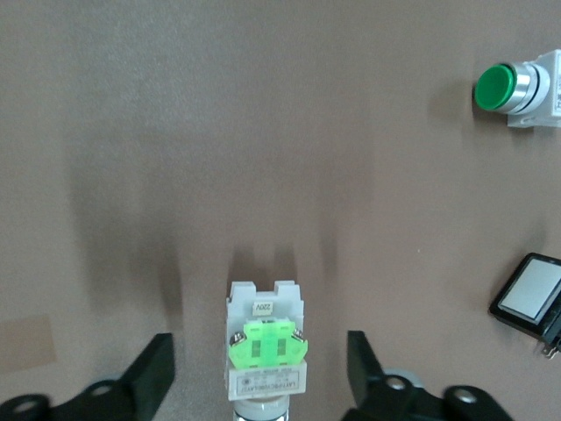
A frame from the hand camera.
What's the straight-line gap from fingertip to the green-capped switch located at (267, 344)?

Roughly 13 mm

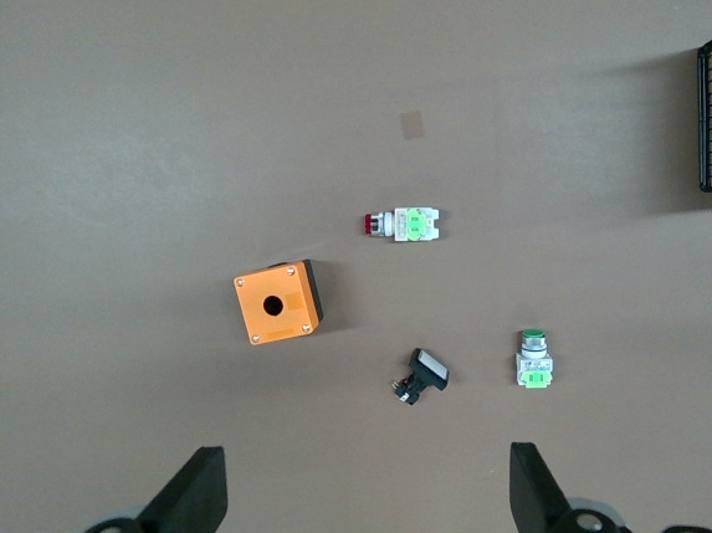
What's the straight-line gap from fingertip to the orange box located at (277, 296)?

Roughly 373 mm

